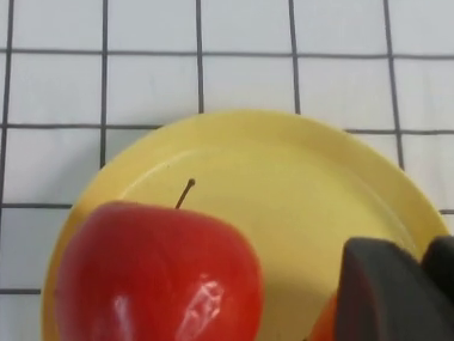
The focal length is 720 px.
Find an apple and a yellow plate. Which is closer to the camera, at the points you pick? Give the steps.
Apple: at (158, 294), depth ≈ 24.5 cm
Yellow plate: at (294, 181), depth ≈ 34.0 cm
Depths: 24.5 < 34.0
Closer: apple
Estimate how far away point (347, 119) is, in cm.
35.4
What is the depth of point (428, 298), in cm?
9.1
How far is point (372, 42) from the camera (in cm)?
36.7
